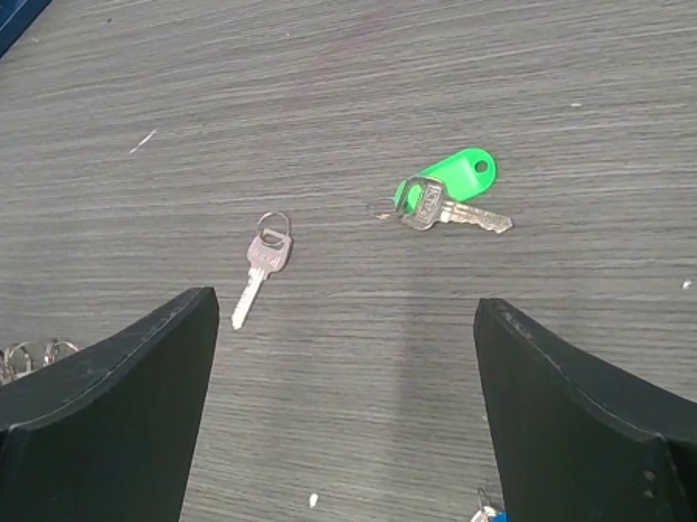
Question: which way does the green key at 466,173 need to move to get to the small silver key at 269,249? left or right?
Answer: left

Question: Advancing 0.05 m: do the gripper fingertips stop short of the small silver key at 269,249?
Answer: Yep

